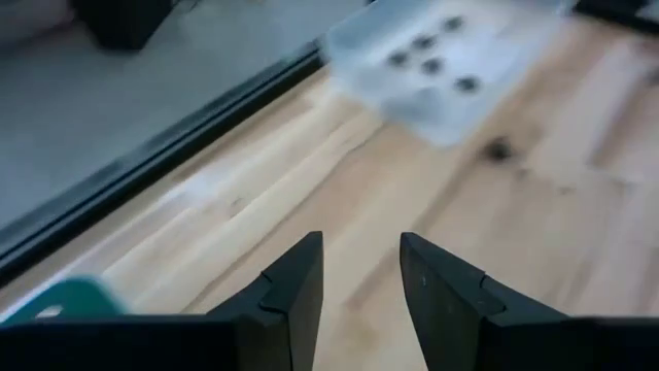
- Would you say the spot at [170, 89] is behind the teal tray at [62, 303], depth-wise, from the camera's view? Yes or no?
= Yes.
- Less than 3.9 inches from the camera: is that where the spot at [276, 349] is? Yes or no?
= Yes.
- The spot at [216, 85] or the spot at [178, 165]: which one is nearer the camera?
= spot at [178, 165]
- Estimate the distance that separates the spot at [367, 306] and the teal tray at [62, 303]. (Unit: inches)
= 8.5
